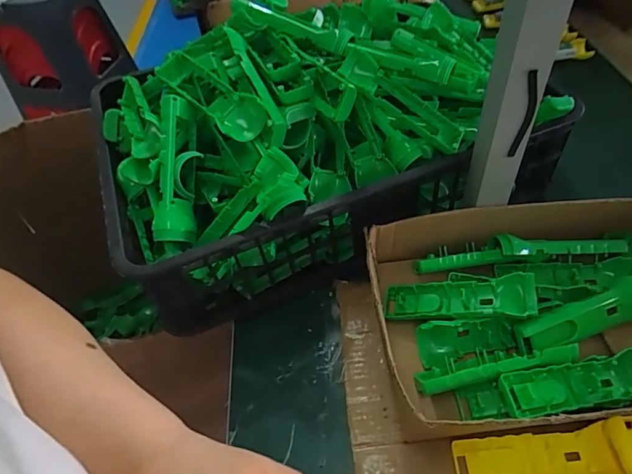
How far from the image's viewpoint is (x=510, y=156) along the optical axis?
0.462 m

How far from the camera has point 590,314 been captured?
0.464 metres

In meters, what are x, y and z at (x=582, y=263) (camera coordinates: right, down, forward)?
(0.332, 0.034, 0.520)

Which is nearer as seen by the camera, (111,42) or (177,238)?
(177,238)

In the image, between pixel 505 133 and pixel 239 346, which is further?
pixel 239 346

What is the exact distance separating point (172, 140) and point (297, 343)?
0.901 ft

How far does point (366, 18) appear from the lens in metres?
0.615

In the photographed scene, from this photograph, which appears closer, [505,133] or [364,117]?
[505,133]

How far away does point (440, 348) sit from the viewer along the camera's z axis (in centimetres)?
47.3

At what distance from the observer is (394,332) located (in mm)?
502

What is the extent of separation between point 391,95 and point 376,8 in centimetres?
19.7

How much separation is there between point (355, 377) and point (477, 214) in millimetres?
236

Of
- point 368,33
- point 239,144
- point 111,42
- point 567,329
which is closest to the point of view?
point 567,329

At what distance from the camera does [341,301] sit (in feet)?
1.845

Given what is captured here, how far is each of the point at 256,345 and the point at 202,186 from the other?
203 mm

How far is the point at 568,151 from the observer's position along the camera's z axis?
863mm

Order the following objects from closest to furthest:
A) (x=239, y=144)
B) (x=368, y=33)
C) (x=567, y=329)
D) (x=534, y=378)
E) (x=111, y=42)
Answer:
(x=534, y=378) < (x=567, y=329) < (x=239, y=144) < (x=368, y=33) < (x=111, y=42)

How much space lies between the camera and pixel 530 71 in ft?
1.276

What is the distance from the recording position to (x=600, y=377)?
0.427 meters

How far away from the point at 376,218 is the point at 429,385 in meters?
0.204

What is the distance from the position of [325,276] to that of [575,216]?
328mm

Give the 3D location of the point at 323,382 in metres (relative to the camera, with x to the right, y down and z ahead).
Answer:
(0.009, 0.163, 0.491)

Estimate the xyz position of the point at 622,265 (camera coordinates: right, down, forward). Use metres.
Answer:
(0.387, 0.036, 0.521)
